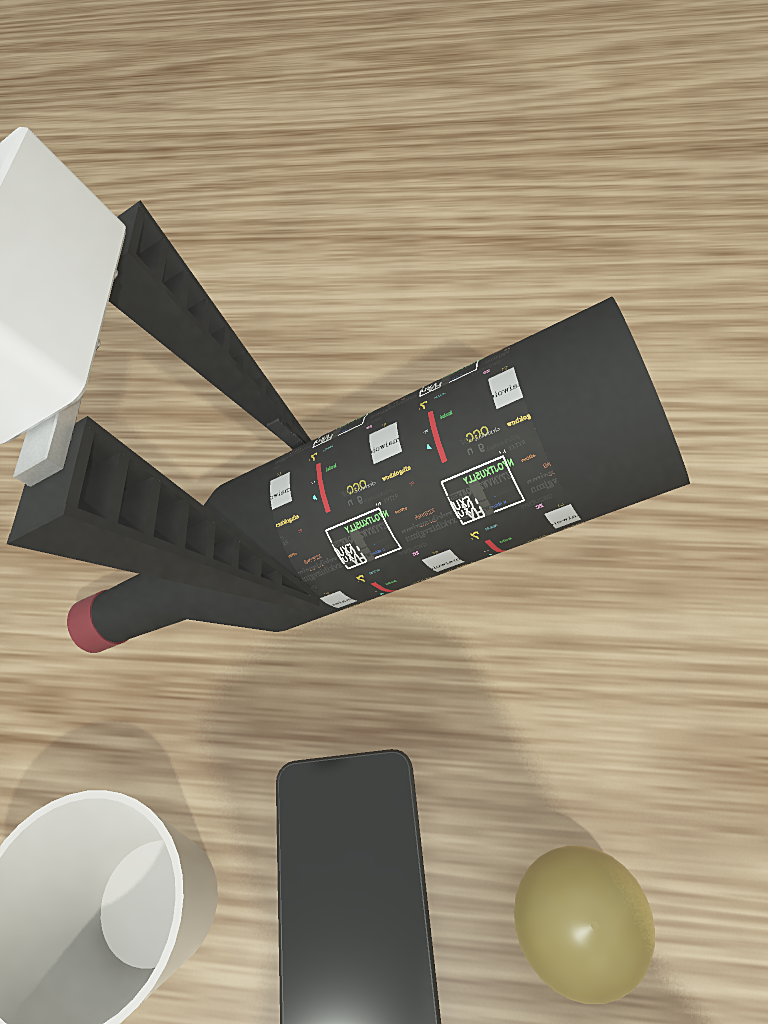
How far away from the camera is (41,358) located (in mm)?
169

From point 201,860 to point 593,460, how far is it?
0.815 ft

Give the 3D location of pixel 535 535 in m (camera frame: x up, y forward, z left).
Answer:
(-0.009, 0.260, -0.059)

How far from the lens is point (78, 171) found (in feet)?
2.018

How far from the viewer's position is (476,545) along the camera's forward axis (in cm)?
25.9

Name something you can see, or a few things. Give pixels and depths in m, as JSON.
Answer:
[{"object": "ball", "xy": [584, 924], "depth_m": 0.257}, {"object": "cup", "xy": [97, 909], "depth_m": 0.321}]

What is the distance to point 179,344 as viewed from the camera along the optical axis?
26.6cm

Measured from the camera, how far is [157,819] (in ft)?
0.877

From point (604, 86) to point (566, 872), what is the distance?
2.070 feet

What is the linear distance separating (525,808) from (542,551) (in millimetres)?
140

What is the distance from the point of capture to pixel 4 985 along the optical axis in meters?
0.255

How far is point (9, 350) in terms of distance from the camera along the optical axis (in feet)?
0.536

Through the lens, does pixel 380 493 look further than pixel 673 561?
No

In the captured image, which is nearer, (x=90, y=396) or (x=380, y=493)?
(x=380, y=493)

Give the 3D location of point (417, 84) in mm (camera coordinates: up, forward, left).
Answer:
(401, 627, -31)

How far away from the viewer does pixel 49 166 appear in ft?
0.654

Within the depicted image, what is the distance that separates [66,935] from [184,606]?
152 mm

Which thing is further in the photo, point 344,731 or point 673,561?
point 673,561
